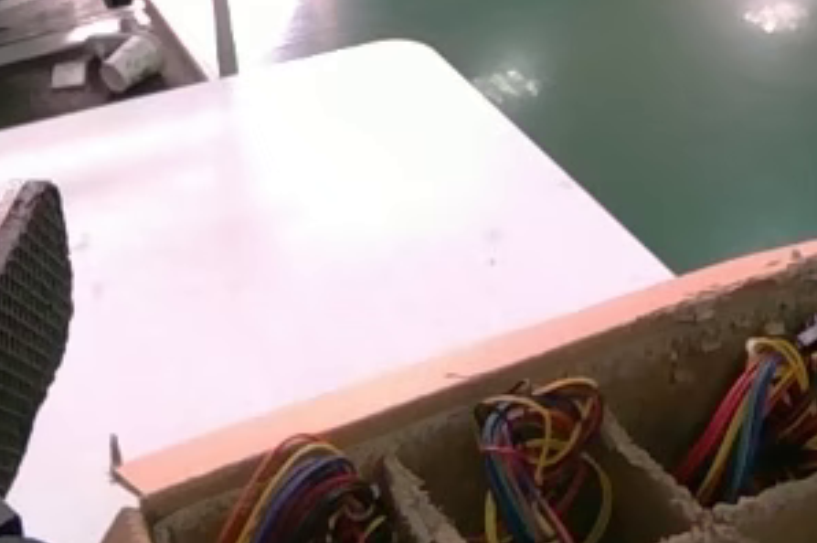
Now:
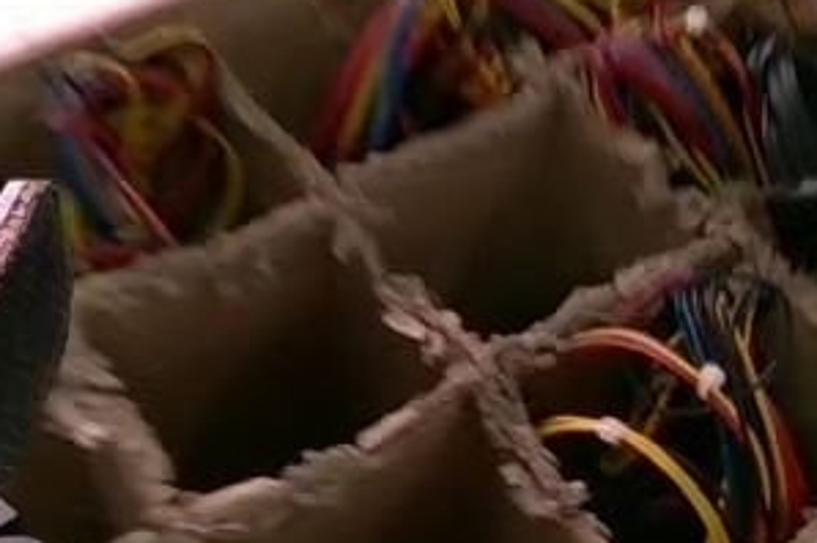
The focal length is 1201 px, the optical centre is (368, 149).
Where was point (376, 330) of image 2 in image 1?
out of view
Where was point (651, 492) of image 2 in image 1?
out of view
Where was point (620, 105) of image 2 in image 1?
out of view
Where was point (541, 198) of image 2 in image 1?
out of view
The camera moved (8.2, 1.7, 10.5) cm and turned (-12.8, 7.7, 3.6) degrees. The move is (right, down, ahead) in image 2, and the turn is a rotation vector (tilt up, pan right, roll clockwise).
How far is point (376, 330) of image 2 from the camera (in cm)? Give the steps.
Same point in image 1: out of view, so can't triangulate
Depth ≈ 36.7 cm
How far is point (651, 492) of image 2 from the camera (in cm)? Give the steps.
Same point in image 1: out of view, so can't triangulate
Depth ≈ 31.3 cm
